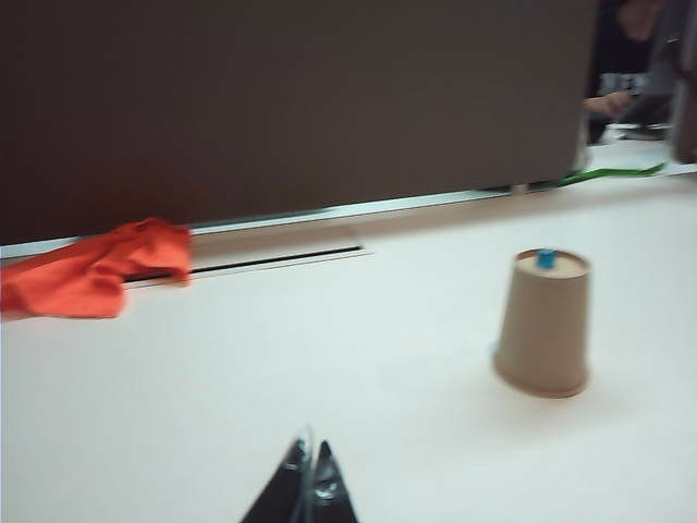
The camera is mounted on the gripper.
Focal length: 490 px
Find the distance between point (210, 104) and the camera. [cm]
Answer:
61.7 centimetres
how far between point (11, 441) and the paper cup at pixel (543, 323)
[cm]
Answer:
37.9 centimetres
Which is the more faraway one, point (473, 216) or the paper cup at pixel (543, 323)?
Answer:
point (473, 216)
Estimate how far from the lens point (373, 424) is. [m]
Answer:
0.344 metres
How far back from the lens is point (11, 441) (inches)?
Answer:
13.4 inches
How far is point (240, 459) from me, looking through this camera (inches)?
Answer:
12.6 inches
